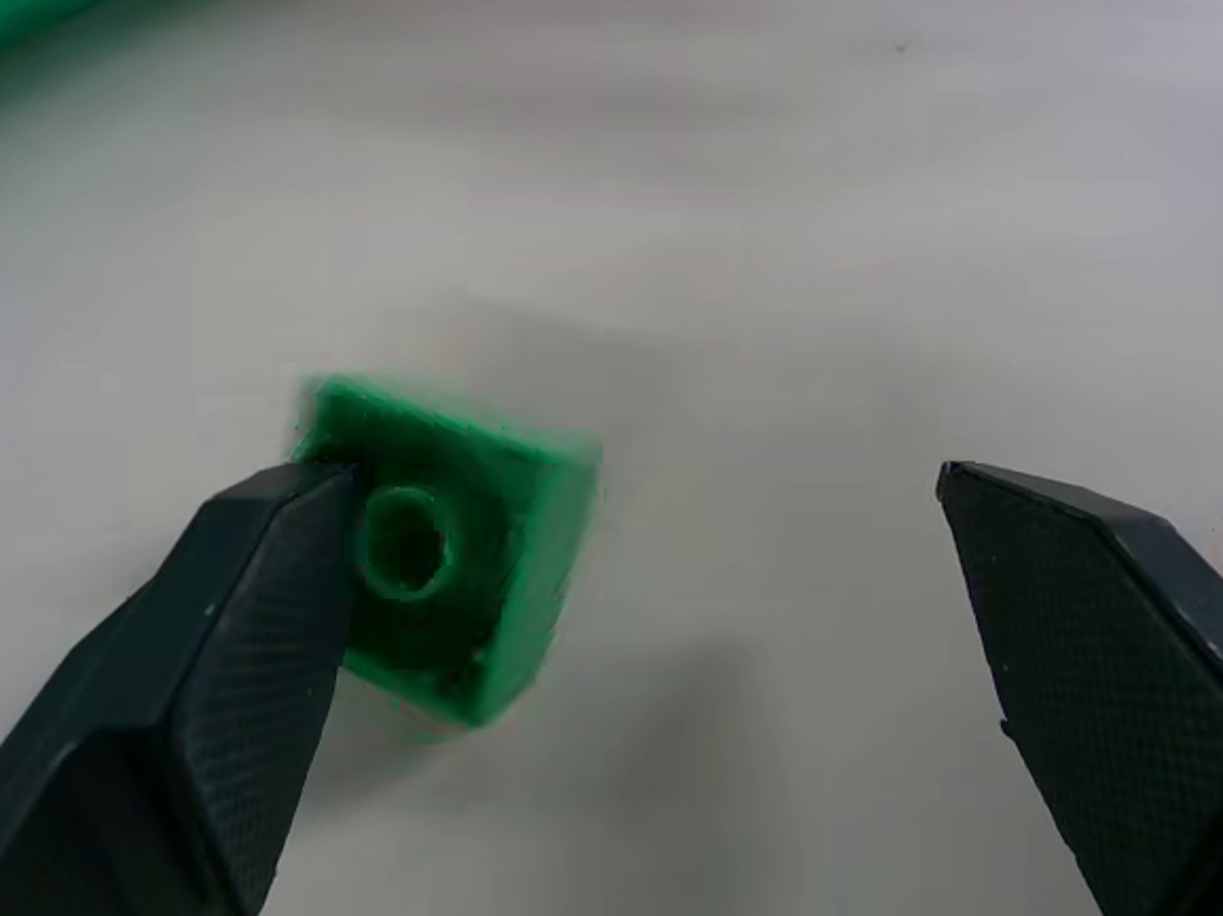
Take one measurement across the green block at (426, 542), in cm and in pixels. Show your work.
Physical size ≈ 3.1 cm
Endpoints: (386, 689), (462, 416)
Apparent size = √((462 − 386)² + (689 − 416)²) = 283 px
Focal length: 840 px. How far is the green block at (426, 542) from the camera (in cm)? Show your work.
Depth = focal length × physical size ÷ apparent size = 840 × 3.1 ÷ 283 = 9.2 cm
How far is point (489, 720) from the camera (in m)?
0.092
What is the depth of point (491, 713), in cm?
9.2
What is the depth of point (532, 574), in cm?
9.6
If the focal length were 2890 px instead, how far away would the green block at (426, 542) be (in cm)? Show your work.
Depth = focal length × physical size ÷ apparent size = 2890 × 3.1 ÷ 283 = 31.7 cm
